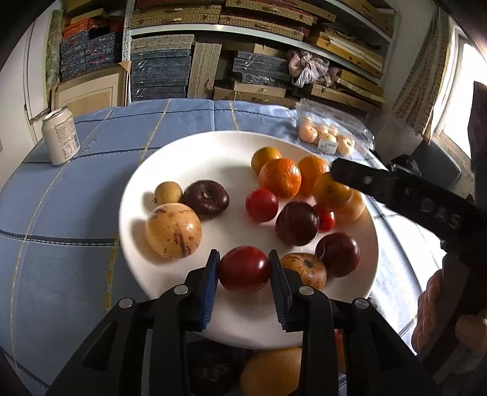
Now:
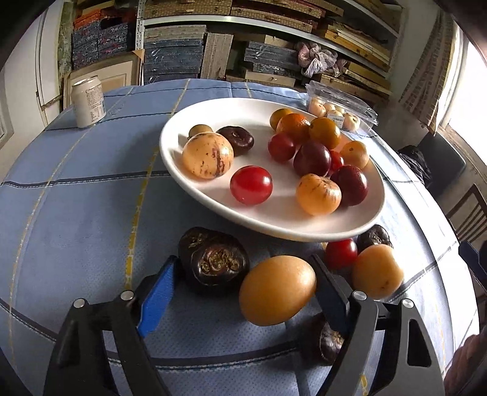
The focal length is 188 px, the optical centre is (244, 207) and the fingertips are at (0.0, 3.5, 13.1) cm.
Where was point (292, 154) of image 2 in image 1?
[275, 214]
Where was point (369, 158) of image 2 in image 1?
[365, 206]
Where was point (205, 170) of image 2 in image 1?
[169, 256]
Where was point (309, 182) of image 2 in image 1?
[289, 269]
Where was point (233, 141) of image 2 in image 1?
[203, 205]
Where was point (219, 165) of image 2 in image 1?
[184, 250]
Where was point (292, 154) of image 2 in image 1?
[274, 214]
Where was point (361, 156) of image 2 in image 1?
[355, 206]
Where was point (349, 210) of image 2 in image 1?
[336, 282]
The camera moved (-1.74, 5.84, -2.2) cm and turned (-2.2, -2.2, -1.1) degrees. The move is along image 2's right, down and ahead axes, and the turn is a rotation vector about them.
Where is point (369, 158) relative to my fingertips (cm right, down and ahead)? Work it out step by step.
Same point in image 1: (365, 206)
Lens distortion: too large to triangulate
Depth by eye ≈ 20.6 cm
Right of the camera ≈ 16.9 cm
Down from the camera ≈ -6.6 cm
From the fingertips = (right, down, depth) − fingertips = (16.9, -6.6, 20.6) − (0.0, 3.5, 13.1) = (16.9, -10.1, 7.5) cm
Is that point where the fingertips would close? no
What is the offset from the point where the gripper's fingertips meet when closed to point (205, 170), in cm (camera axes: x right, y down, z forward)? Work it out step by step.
Same point in image 1: (169, 256)
Lens distortion: small
Corrected for the turn = (169, 256) rotated by (2.2, 2.2, 1.1) degrees = (177, 246)
Shift in y = 246 − 170 = 76 px
Pixels from centre = 246 − 207 = 39 px
Depth = (focal length × move down − pixels from centre × move ahead) / shift = (188 × 5.84 − 39 × (-2.2)) / 76 = (1097.92 − (-85.8)) / 76 = 1183.72 / 76 = 15.6 cm
Right of the camera = (x − centre x) × depth / focal length = (205 − 244) × 15.6 / 188 = -3.2 cm
Down from the camera = (y − centre y) × depth / focal length = (170 − 207) × 15.6 / 188 = -3.1 cm
From the fingertips = (right, down, depth) − fingertips = (-3.2, -3.1, 15.6) − (0.0, 3.5, 13.1) = (-3.2, -6.6, 2.5) cm
Is that point where the fingertips would close? no
